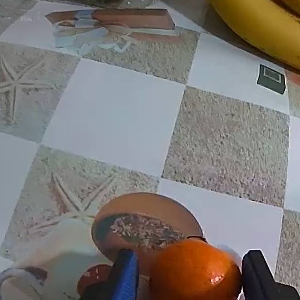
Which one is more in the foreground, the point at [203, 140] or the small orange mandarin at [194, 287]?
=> The small orange mandarin at [194, 287].
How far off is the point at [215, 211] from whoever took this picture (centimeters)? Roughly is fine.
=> Around 15 cm.
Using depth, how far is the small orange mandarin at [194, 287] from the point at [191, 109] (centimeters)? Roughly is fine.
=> Around 11 cm.
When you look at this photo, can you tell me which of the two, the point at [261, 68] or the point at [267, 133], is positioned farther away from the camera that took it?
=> The point at [261, 68].
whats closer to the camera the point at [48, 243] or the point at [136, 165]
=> The point at [48, 243].
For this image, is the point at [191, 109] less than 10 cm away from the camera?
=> Nope.
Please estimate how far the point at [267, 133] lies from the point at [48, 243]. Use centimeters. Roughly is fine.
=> Around 13 cm.
